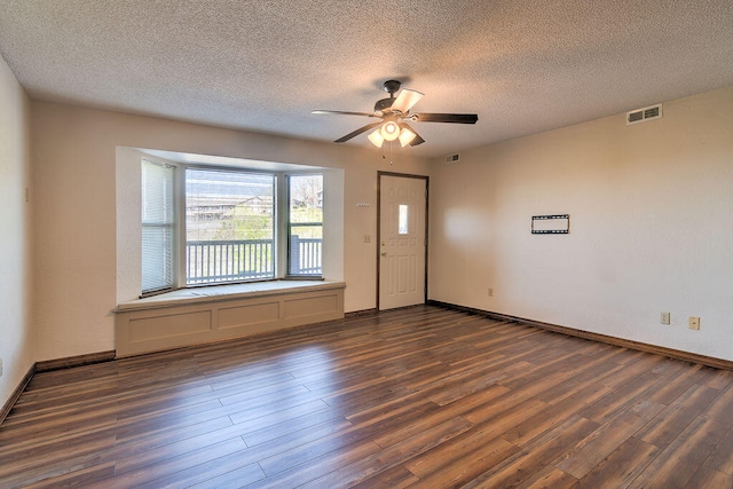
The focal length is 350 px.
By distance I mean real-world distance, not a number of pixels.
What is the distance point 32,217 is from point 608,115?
568 centimetres

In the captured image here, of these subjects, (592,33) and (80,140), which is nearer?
(592,33)

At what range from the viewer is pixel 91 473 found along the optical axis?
1811mm

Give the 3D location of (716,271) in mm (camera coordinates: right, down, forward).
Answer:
(3162, 248, 3168)

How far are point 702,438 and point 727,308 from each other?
1668 mm

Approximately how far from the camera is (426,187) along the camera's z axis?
19.4 feet

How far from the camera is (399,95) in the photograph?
101 inches

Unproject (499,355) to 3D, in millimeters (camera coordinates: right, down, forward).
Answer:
(1333, 1110, 3502)

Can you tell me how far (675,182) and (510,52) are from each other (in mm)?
2352

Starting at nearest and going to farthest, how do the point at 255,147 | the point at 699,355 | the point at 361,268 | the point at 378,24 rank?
the point at 378,24
the point at 699,355
the point at 255,147
the point at 361,268

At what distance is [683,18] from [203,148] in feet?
13.7

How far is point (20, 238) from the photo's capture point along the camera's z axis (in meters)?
2.78

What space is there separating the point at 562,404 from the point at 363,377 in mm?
1509

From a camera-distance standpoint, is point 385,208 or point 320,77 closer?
point 320,77

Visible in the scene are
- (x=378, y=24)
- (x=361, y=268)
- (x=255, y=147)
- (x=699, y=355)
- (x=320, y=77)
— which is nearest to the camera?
(x=378, y=24)

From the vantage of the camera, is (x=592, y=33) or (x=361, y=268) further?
(x=361, y=268)

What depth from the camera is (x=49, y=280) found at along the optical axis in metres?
3.22

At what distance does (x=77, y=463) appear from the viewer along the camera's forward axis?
189 centimetres

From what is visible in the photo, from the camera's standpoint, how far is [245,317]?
13.8ft

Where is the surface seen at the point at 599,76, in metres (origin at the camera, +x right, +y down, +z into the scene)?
(1.83, -1.32, 2.75)

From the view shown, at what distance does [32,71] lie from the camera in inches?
103

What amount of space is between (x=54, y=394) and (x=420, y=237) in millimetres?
4794

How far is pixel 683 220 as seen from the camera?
3336mm
